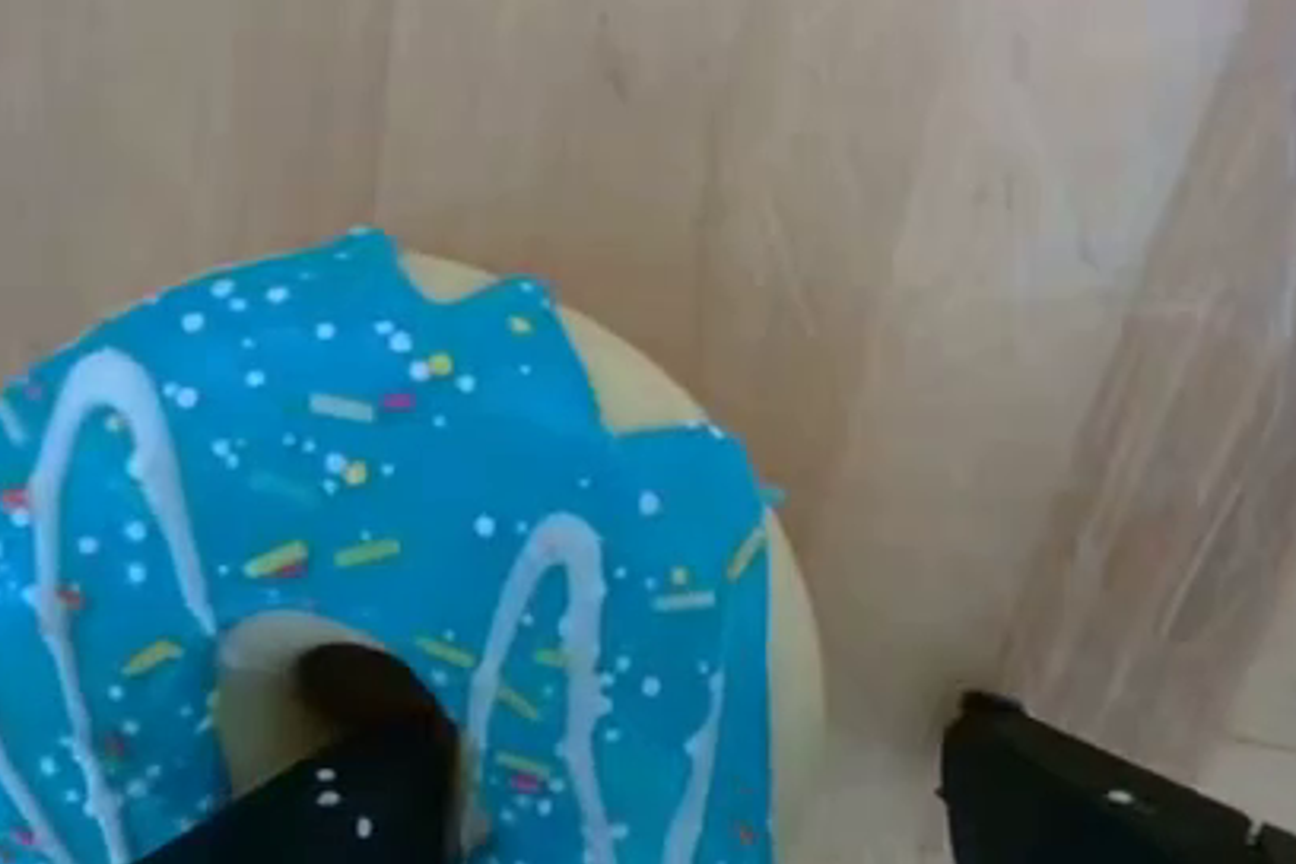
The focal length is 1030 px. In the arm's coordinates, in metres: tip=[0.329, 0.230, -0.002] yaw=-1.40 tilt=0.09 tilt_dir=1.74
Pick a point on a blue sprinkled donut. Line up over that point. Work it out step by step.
Blue sprinkled donut: pixel (341, 605)
Spot straight below the gripper: (694, 734)
Gap right in the picture ≈ -0.027 m
Gap up in the picture ≈ 0.026 m
Picture right, in the arm's axes = (cos(yaw), sin(yaw)) = (cos(-1.40), sin(-1.40)) = (0.170, -0.985)
Picture up, in the arm's axes = (-sin(yaw), cos(yaw)) = (0.985, 0.170)
Move = gap right × picture right + gap up × picture up = -0.027 × (0.170, -0.985) + 0.026 × (0.985, 0.170) = (0.021, 0.031) m
Goal = tip + move = (0.329, 0.230) + (0.021, 0.031) = (0.350, 0.261) m
Distance to move = √(0.021² + 0.031²) = 0.037 m
Lined up already (within 0.02 m)? 0.037 ≥ 0.02, so no
